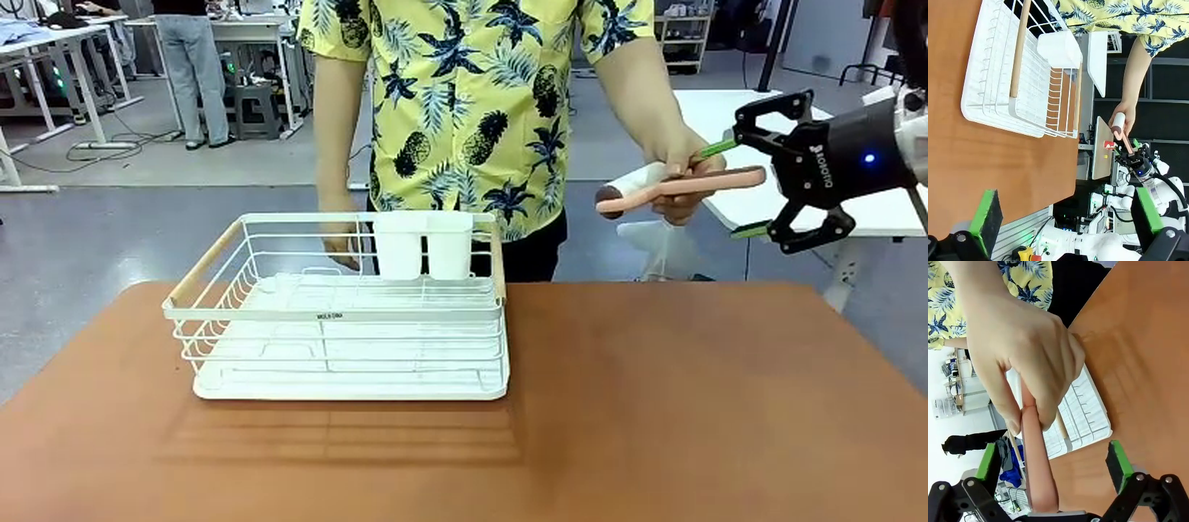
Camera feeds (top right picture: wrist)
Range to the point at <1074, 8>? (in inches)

approximately 29.1 inches

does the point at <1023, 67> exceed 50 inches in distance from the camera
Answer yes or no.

no

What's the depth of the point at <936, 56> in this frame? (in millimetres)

approximately 383 millimetres

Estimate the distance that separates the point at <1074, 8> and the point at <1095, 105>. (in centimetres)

approximately 256.1 centimetres

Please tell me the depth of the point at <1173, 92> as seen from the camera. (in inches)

approximately 116.4 inches

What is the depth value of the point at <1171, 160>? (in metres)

approximately 2.863 metres

